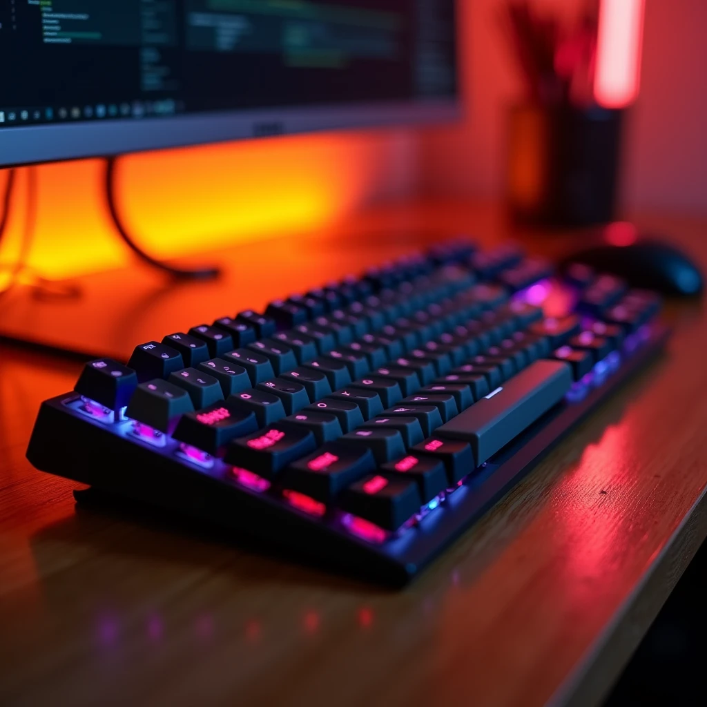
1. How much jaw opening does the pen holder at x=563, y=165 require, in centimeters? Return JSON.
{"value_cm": 9.7}
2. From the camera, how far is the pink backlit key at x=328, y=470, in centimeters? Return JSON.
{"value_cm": 50.4}
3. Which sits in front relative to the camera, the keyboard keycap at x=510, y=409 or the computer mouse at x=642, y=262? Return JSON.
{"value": "keyboard keycap"}
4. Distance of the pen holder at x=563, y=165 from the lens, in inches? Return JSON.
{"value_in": 42.8}
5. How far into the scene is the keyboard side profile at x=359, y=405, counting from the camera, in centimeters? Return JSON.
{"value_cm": 55.7}
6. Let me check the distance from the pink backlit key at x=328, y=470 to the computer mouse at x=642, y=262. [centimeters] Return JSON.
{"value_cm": 41.9}
